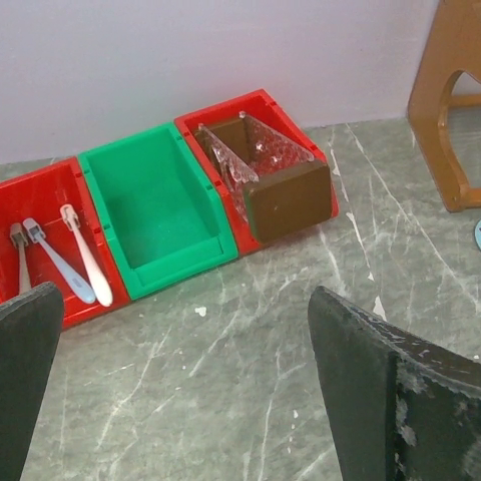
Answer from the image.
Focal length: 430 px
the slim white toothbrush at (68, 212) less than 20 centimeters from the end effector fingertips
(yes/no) no
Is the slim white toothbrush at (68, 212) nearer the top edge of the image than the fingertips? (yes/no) yes
